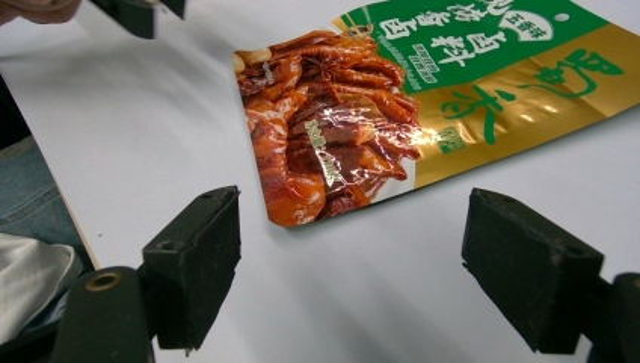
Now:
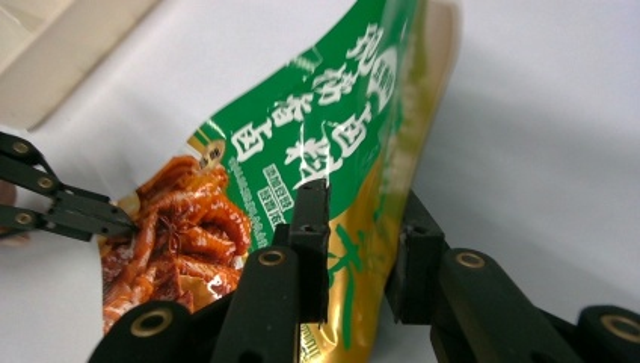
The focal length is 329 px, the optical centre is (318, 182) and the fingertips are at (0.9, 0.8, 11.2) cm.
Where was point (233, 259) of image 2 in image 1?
[390, 87]
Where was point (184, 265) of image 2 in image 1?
[341, 88]
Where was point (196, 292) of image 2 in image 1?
[357, 102]
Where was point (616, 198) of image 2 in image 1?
out of view
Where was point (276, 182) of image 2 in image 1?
[424, 54]
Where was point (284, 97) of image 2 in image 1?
[424, 10]
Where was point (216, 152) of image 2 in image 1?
[365, 28]
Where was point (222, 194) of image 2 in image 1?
[373, 54]
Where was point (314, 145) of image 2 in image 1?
[453, 40]
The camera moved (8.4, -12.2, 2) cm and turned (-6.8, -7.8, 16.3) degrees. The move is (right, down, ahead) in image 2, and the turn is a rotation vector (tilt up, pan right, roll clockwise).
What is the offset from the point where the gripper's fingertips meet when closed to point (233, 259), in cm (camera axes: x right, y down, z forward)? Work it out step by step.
Same point in image 1: (390, 87)
Lens distortion: small
Without the rotation = (390, 87) rotated by (6.8, 7.8, -16.3) degrees = (404, 14)
Parallax in y = 14 - 259 = -245 px
Pixels from centre = 14 - 182 = -168 px
Depth = (focal length * move down - pixels from centre * move ahead) / parallax = (329 * (-12.2) - (-168) * 2) / (-245) = (-4013.8 - (-336)) / (-245) = -3677.8 / (-245) = 15.0 cm
Right of the camera = (x - centre x) * depth / focal length = (233 - 318) * 15.0 / 329 = -3.9 cm
Down from the camera = (y - centre y) * depth / focal length = (259 - 182) * 15.0 / 329 = 3.5 cm
Offset = (right, down, depth) - fingertips = (-3.9, 3.5, 15.0) - (0.9, 0.8, 11.2) = (-4.8, 2.7, 3.8) cm
Between the fingers? no
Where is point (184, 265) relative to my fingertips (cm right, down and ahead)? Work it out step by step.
Same point in image 1: (341, 88)
Lens distortion: small
Without the rotation = (341, 88) rotated by (6.8, 7.8, -16.3) degrees = (353, 33)
Parallax in y = 33 - 265 = -232 px
Pixels from centre = 33 - 182 = -149 px
Depth = (focal length * move down - pixels from centre * move ahead) / parallax = (329 * (-12.2) - (-149) * 2) / (-232) = (-4013.8 - (-298)) / (-232) = -3715.8 / (-232) = 16.0 cm
Right of the camera = (x - centre x) * depth / focal length = (184 - 318) * 16.0 / 329 = -6.5 cm
Down from the camera = (y - centre y) * depth / focal length = (265 - 182) * 16.0 / 329 = 4.0 cm
Offset = (right, down, depth) - fingertips = (-6.5, 4.0, 16.0) - (0.9, 0.8, 11.2) = (-7.4, 3.2, 4.8) cm
Between the fingers? no
